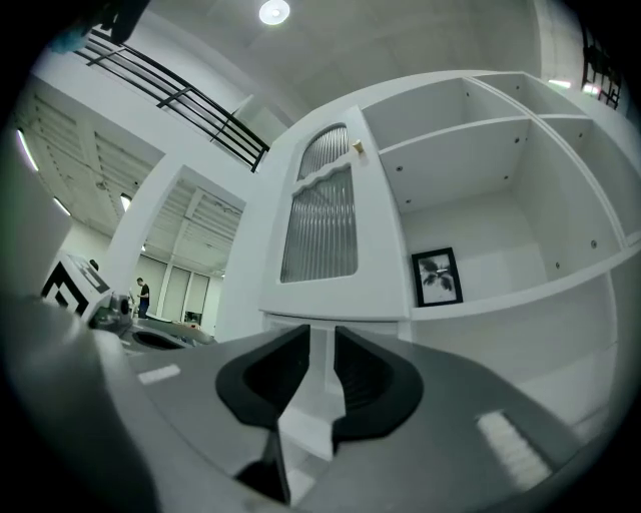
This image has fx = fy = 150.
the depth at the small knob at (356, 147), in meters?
Roughly 0.276 m.
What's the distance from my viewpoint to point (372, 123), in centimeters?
Roughly 43.8 cm.
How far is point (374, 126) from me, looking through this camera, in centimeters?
Roughly 44.8 cm.
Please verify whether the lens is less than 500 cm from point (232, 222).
Yes.
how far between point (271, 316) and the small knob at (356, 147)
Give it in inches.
Roughly 15.8 in.
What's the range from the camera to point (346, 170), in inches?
Roughly 11.9 in.
